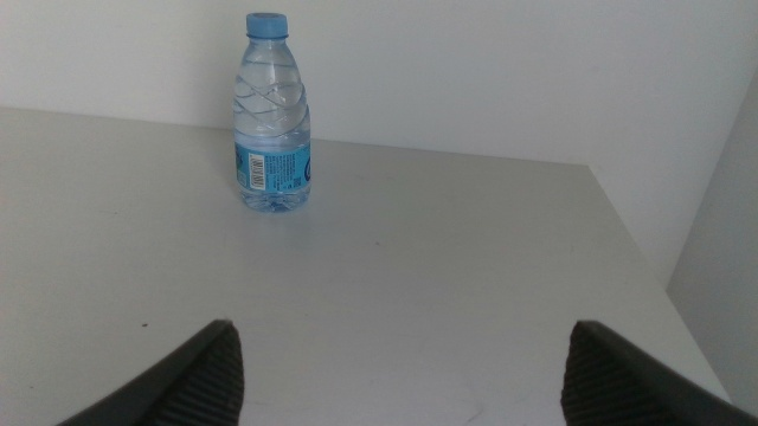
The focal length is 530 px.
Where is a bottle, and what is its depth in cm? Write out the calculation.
Pixel: (272, 114)
Opposite edges: (233, 112), (308, 112)
Apparent size = 308 - 233 = 75 px
Real size ~ 6.4 cm
Distance from the camera = focal length * real size / apparent size = 530 * 6.4 / 75 = 45.2 cm
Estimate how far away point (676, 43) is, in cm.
57.1
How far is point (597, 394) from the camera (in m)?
0.103
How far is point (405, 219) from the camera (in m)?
0.506
